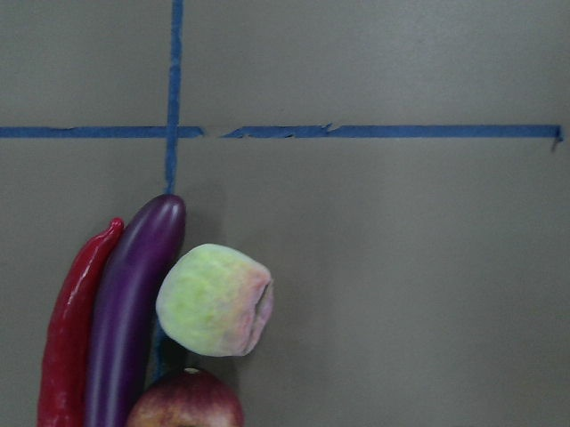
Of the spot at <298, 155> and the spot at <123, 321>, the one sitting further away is the spot at <298, 155>.
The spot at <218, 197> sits 0.317 m from the camera.
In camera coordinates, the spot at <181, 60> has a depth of 0.334 m.
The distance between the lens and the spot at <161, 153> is 0.325 m.
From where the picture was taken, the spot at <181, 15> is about 0.340 m away.
